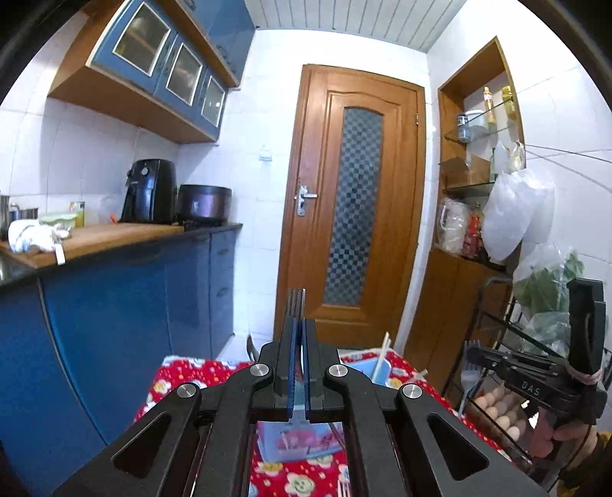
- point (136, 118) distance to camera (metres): 0.8
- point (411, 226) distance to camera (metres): 1.4
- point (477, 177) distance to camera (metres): 0.9
